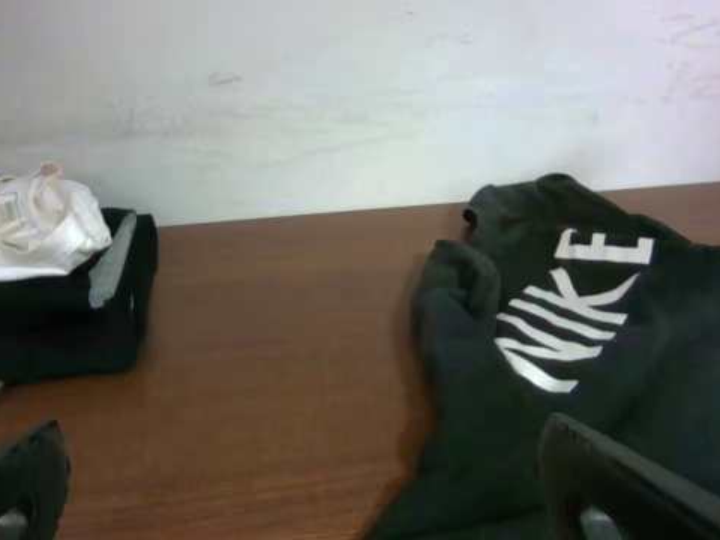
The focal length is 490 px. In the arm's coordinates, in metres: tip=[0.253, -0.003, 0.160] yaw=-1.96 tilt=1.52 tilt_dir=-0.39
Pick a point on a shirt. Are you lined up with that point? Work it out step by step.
Shirt: pixel (665, 360)
Going straight down, the gripper lands: below the image
Offset right in the image ≈ 0.255 m
Offset up in the image ≈ 0.211 m
Image right, in the arm's axes = (cos(yaw), sin(yaw)) = (cos(-1.96), sin(-1.96)) = (-0.379, -0.925)
Image up, in the arm's axes = (-sin(yaw), cos(yaw)) = (0.925, -0.379)
Move = offset right · image right + offset up · image up = 0.255 · (-0.379, -0.925) + 0.211 · (0.925, -0.379) = (0.099, -0.316) m
Goal = tip + move = (0.253, -0.003) + (0.099, -0.316) = (0.352, -0.319) m
Distance to move = √(0.099² + (-0.316)²) = 0.331 m
Lined up (within 0.02 m)? 0.331 ≥ 0.02, so no
